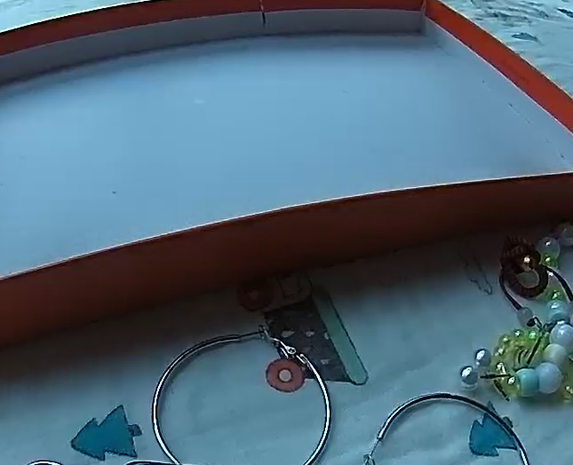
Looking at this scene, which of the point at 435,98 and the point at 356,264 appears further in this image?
the point at 435,98

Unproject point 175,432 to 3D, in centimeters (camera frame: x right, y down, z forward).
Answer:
(-2.9, 5.2, 13.4)

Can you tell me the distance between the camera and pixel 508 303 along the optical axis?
18.3 cm

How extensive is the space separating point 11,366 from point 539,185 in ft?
0.633

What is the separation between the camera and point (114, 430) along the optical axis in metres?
0.133

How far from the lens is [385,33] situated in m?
0.340

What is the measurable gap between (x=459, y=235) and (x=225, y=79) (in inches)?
5.48

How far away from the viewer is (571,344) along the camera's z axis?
0.517 ft

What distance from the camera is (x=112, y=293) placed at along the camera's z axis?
150 mm

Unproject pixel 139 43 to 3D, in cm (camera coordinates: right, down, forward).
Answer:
(-7.6, -11.0, 28.8)

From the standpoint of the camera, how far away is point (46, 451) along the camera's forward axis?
0.412ft

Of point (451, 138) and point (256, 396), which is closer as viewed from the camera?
point (256, 396)

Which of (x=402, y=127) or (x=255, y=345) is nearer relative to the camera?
(x=255, y=345)

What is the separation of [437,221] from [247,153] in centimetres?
8.1

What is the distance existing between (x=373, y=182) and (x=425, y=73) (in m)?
0.120

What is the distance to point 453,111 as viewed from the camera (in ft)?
0.897

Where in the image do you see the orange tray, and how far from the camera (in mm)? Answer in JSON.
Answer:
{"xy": [259, 269], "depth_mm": 170}

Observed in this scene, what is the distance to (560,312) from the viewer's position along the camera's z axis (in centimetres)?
17.3
